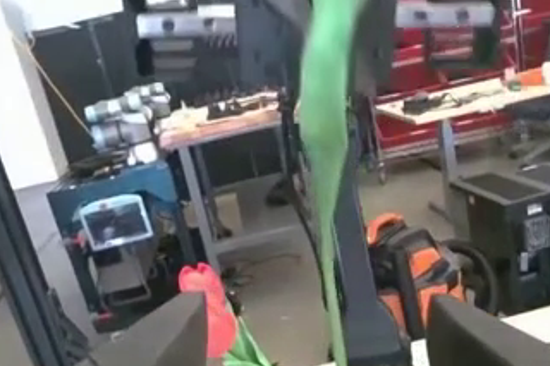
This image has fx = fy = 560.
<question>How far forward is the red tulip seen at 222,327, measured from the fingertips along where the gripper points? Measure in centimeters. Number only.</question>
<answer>28.9</answer>
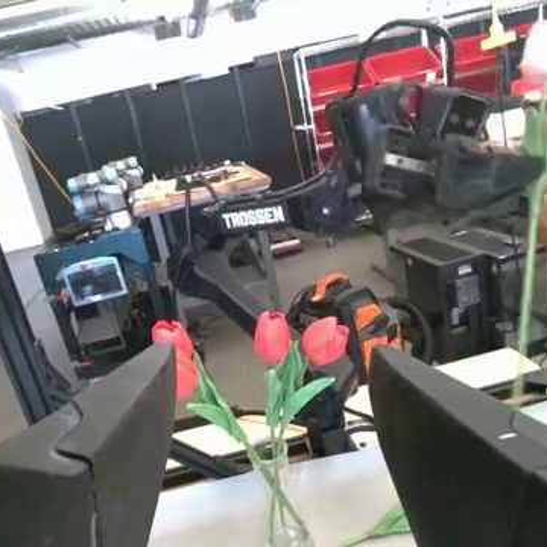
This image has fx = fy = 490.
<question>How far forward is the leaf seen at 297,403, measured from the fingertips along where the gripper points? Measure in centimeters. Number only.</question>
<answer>31.7</answer>
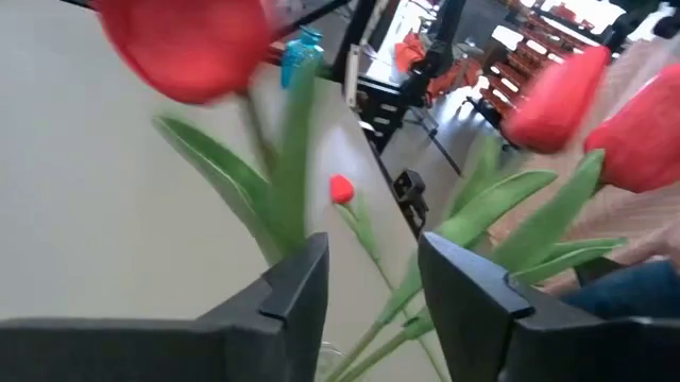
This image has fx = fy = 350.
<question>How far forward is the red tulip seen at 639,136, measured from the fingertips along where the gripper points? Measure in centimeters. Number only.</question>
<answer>2.8</answer>
